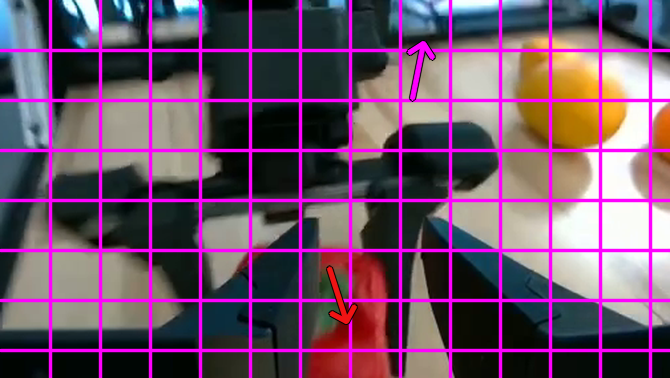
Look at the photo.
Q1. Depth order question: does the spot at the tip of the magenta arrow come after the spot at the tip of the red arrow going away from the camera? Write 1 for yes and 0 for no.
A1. 1

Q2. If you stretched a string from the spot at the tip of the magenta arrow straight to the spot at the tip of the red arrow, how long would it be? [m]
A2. 0.508

